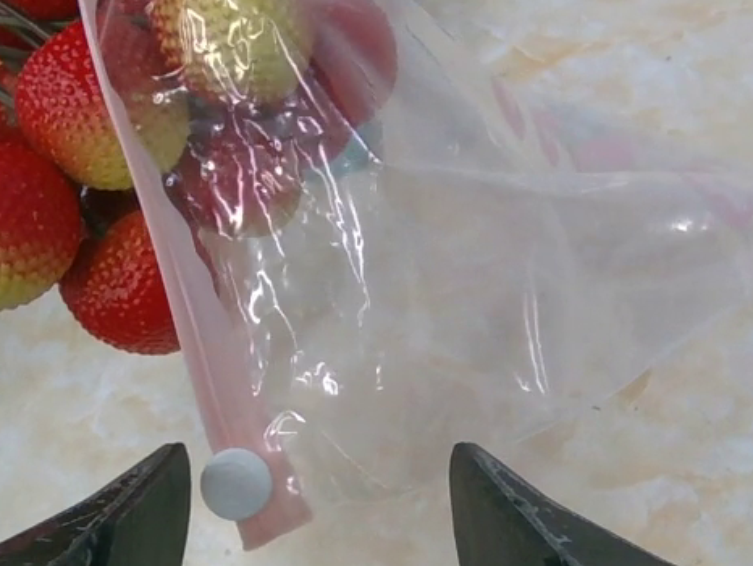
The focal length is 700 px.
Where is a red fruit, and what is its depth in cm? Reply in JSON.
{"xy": [112, 287], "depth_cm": 16.7}
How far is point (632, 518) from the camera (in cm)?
27.5
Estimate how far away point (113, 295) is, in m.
0.17
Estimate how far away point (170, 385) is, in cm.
39.4
